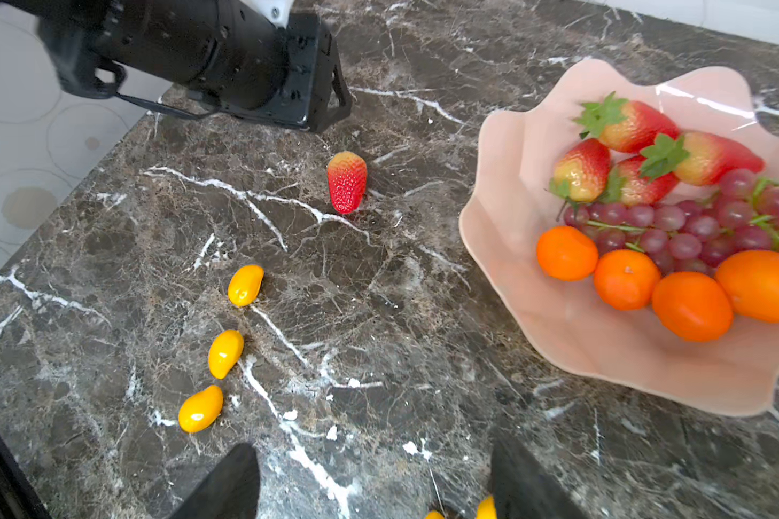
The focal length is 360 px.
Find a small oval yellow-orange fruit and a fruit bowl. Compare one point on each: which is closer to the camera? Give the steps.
Small oval yellow-orange fruit: at (243, 290), depth ≈ 33.2 cm
Fruit bowl: at (599, 341), depth ≈ 25.0 cm
Comparison: 25.0 < 33.2
Answer: fruit bowl
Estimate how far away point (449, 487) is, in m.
0.261
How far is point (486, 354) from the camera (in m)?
0.290
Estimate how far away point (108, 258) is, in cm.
40.2
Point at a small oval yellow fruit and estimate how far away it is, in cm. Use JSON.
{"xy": [200, 410], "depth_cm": 29.7}
